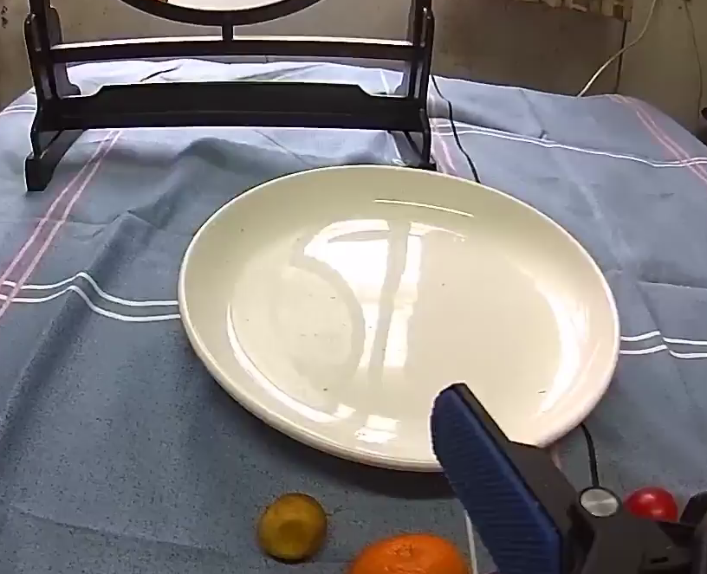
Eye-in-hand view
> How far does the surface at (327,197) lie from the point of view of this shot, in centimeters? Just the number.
38.1
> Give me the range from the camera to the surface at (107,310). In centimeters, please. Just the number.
28.8
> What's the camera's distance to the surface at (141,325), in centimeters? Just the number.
28.4
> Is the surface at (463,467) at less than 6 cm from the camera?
no
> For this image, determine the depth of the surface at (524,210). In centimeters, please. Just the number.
36.9
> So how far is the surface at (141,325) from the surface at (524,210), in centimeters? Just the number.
26.9
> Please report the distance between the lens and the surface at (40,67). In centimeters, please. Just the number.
37.9
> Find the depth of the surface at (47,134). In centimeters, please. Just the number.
40.6
